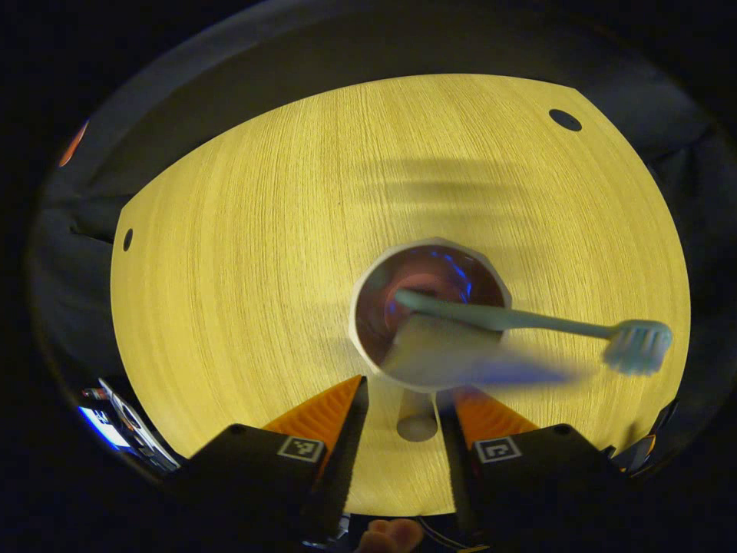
* **viewer distance to the surface at (538, 204):** 22 cm
* **closer: the surface at (523, 442) or the surface at (396, 168):** the surface at (523, 442)
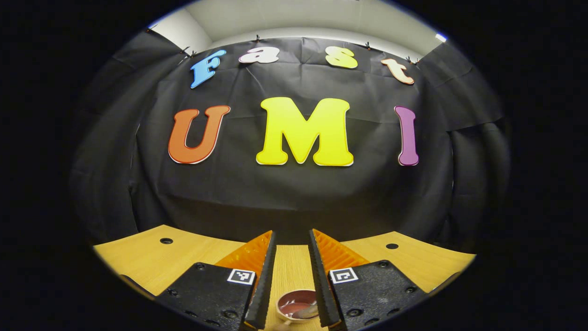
* **viewer distance to the surface at (338, 122):** 52 cm
